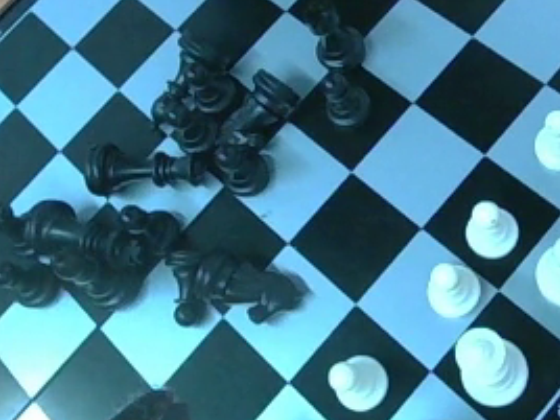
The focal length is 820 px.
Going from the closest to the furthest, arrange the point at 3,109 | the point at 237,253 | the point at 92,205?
1. the point at 237,253
2. the point at 92,205
3. the point at 3,109

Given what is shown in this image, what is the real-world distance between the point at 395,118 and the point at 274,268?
6.4 cm

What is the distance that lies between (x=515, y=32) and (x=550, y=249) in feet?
0.263

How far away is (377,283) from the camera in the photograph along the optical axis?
0.258 metres

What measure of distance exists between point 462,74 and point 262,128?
72mm

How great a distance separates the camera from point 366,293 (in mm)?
259

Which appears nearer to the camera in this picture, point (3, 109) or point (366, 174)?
point (366, 174)

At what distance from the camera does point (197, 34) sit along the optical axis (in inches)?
12.27

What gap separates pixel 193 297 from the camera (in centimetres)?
27.2

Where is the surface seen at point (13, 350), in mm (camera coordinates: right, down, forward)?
(-90, 47, 297)

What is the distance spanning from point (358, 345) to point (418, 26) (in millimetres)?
113

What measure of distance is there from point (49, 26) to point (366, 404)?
202 mm

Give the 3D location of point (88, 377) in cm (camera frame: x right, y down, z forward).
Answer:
(-6.2, 5.4, 28.4)

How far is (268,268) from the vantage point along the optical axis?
0.895ft

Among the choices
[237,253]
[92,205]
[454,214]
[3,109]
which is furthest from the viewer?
[3,109]

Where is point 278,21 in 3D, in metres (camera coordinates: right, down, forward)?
(0.000, -0.070, 0.303)

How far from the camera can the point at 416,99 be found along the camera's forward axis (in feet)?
0.898

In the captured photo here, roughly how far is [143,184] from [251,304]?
0.065 metres

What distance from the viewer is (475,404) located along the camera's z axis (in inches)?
9.32

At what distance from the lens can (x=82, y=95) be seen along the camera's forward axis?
0.323 meters

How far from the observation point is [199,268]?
10.53 inches

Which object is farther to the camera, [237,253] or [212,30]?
[212,30]

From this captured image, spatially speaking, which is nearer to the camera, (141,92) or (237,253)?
(237,253)
